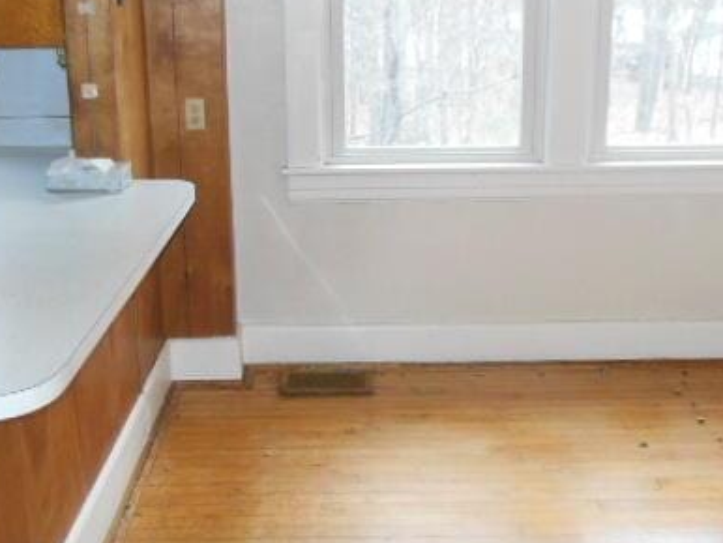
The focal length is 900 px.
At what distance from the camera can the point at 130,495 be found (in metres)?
2.66

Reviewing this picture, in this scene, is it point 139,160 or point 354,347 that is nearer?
point 139,160

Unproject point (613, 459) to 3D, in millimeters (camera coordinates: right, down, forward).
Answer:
(780, 581, 2860)

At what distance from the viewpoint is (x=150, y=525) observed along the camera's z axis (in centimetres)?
252

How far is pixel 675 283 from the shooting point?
3.48 m

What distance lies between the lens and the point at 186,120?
312 centimetres

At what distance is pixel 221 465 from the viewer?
283 cm

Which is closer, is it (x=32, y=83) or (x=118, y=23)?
(x=118, y=23)

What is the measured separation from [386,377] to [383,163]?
80 cm

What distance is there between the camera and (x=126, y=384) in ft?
8.99

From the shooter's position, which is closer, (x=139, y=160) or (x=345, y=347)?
(x=139, y=160)

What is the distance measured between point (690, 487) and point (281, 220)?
1.63m

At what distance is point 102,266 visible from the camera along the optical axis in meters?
1.73

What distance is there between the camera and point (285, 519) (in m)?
2.56

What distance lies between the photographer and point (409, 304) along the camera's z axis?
3.48 meters

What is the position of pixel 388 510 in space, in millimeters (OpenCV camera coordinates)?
(76, 675, 2602)

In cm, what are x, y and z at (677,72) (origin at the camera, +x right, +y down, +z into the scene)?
(115, -73, 329)

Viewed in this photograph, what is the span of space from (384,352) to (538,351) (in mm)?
595

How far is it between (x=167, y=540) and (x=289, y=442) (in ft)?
1.99

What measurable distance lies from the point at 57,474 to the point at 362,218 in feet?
5.20

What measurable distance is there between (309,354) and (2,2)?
5.54ft
